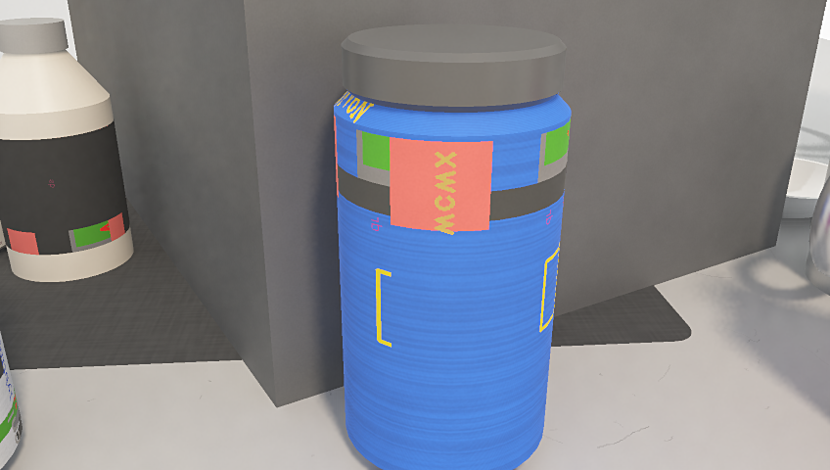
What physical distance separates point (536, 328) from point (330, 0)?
121mm

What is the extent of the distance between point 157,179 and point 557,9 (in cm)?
22.4

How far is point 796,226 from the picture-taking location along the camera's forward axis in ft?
1.47

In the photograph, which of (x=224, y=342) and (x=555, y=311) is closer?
(x=224, y=342)

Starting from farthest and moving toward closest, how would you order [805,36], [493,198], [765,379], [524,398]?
[805,36] → [765,379] → [524,398] → [493,198]

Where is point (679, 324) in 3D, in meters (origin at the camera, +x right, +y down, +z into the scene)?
(0.120, 0.041, 0.335)

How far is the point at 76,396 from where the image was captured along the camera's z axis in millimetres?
283

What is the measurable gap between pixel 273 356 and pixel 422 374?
0.07 meters

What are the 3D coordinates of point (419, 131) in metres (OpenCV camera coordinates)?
(0.001, -0.026, 0.189)

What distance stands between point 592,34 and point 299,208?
138mm

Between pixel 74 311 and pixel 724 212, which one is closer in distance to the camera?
pixel 74 311

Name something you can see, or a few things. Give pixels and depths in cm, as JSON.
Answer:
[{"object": "jar", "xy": [449, 240], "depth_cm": 19.8}]

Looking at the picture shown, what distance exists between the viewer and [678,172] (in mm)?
353

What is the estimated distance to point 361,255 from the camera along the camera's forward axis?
0.698ft

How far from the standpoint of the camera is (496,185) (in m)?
0.19

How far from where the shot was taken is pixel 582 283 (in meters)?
0.34

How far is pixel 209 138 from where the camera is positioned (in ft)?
0.93

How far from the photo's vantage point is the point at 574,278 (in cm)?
33.9
